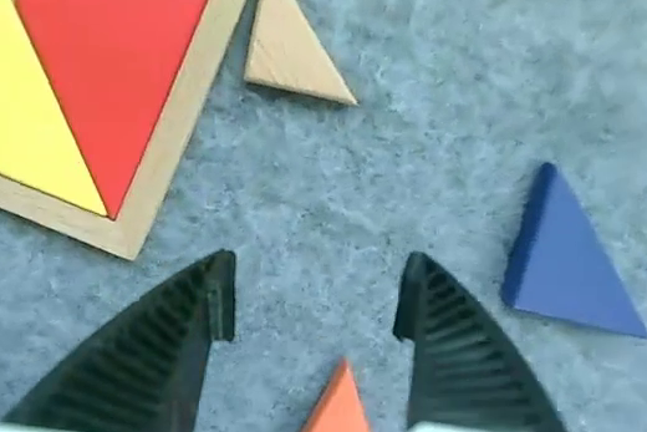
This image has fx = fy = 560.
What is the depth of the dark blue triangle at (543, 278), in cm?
16.8
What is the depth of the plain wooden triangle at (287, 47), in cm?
15.7
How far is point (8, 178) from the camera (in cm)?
16.2
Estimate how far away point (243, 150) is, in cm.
17.3
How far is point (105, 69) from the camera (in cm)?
15.8
